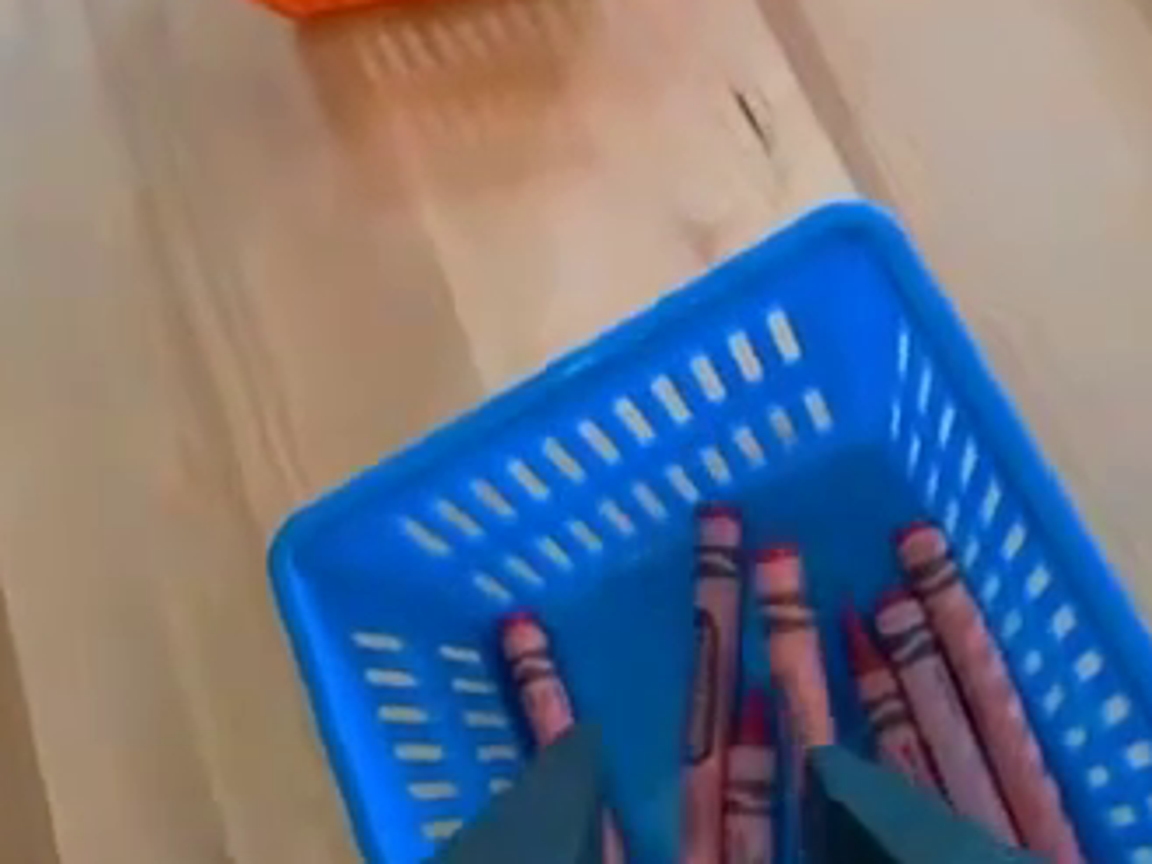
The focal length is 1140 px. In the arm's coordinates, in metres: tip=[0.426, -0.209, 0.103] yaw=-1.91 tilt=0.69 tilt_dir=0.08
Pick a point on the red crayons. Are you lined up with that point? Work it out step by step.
Red crayons: pixel (751, 802)
Spot straight below the gripper: (871, 837)
Offset right in the picture ≈ -0.020 m
Offset up in the picture ≈ 0.006 m
Picture right, in the arm's axes = (cos(yaw), sin(yaw)) = (cos(-1.91), sin(-1.91)) = (-0.333, -0.943)
Picture up, in the arm's axes = (-sin(yaw), cos(yaw)) = (0.943, -0.333)
Move = offset right * picture right + offset up * picture up = -0.020 * (-0.333, -0.943) + 0.006 * (0.943, -0.333) = (0.012, 0.017) m
Goal = tip + move = (0.426, -0.209) + (0.012, 0.017) = (0.438, -0.192) m
Length of the move = sqrt(0.012^2 + 0.017^2) = 0.021 m
Lined up (within 0.02 m)? 0.021 >= 0.02, so no
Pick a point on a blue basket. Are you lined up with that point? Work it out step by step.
Blue basket: pixel (530, 487)
Spot straight below the gripper: (871, 837)
Offset right in the picture ≈ -0.051 m
Offset up in the picture ≈ 0.058 m
Picture right, in the arm's axes = (cos(yaw), sin(yaw)) = (cos(-1.91), sin(-1.91)) = (-0.333, -0.943)
Picture up, in the arm's axes = (-sin(yaw), cos(yaw)) = (0.943, -0.333)
Move = offset right * picture right + offset up * picture up = -0.051 * (-0.333, -0.943) + 0.058 * (0.943, -0.333) = (0.072, 0.029) m
Goal = tip + move = (0.426, -0.209) + (0.072, 0.029) = (0.498, -0.180) m
Length of the move = sqrt(0.072^2 + 0.029^2) = 0.078 m
Lined up (within 0.02 m)? 0.078 >= 0.02, so no
